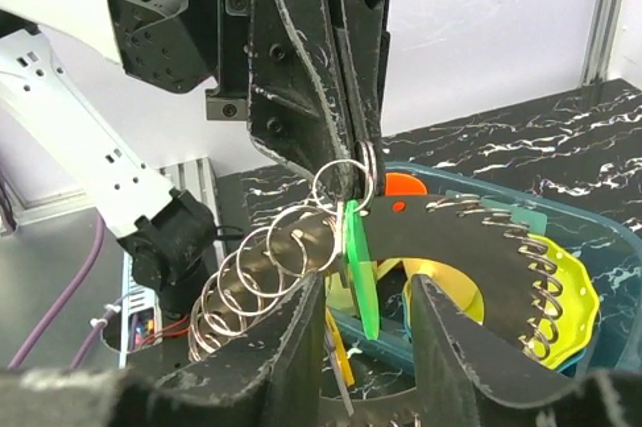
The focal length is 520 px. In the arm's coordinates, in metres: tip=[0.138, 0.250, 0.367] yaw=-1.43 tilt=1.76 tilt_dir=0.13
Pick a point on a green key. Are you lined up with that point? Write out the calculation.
Green key: pixel (357, 257)
Where the gripper would land if lowered straight down: (367, 287)
Offset right in the image ≈ -0.002 m
Offset up in the image ≈ 0.006 m
Image right, in the arm's axes = (cos(yaw), sin(yaw)) = (cos(-1.43), sin(-1.43)) = (0.140, -0.990)
Image up, in the arm's axes = (-sin(yaw), cos(yaw)) = (0.990, 0.140)
Move = offset right × image right + offset up × image up = -0.002 × (0.140, -0.990) + 0.006 × (0.990, 0.140) = (0.006, 0.003) m
New position = tip + move = (0.138, 0.250) + (0.006, 0.003) = (0.144, 0.253) m
Length of the move = √(0.006² + 0.003²) = 0.007 m
Lined up (within 0.02 m)? 0.007 < 0.02, so yes
